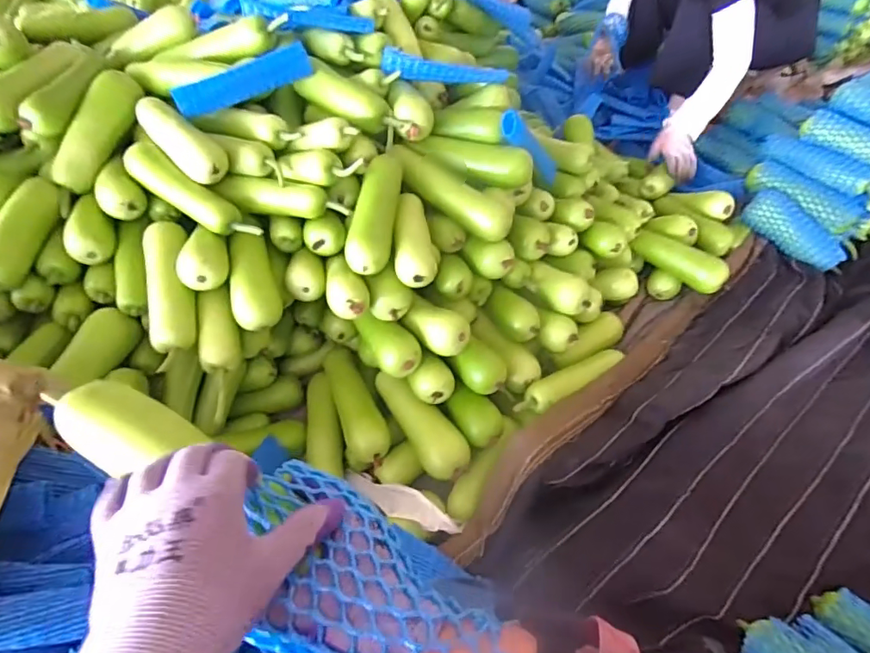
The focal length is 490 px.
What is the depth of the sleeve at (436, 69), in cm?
95.0
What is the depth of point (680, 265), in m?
1.009
